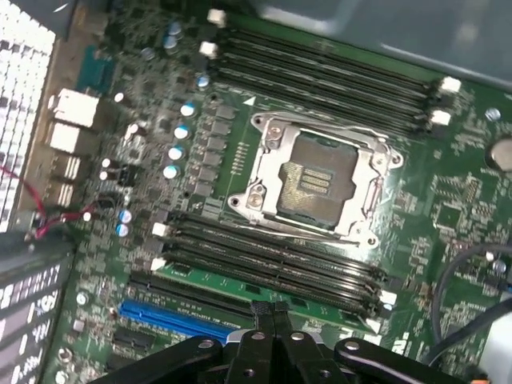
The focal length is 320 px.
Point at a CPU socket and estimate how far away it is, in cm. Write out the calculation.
Position in the image: (318, 172)
Opposite edges: (254, 160), (379, 196)
Size in pixels = √((379 - 254)² + (196 - 160)²) = 130 px
Actual size ≈ 8.5 cm
Distance from the camera = focal length × actual size / size in pixels = 320 × 8.5 / 130 = 20.9 cm
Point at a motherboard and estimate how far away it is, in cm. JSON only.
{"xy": [278, 163], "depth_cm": 20.1}
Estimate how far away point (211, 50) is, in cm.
18.7
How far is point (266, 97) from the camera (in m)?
0.207
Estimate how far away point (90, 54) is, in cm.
19.7
